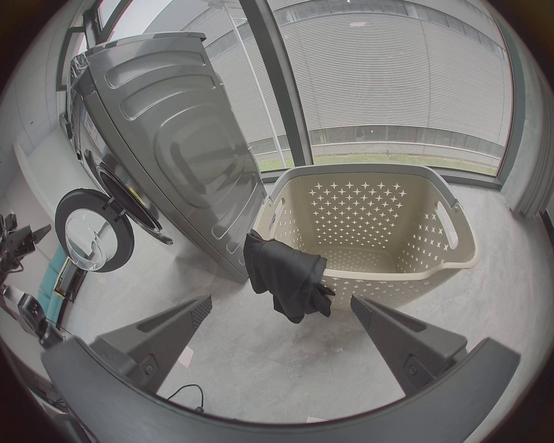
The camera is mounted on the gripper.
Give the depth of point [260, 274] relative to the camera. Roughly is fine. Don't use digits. twenty-four centimetres
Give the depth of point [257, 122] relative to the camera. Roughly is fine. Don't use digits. seventy-six centimetres
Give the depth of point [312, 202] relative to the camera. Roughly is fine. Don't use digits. forty-three centimetres
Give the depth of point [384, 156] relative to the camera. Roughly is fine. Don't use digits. seventy-one centimetres
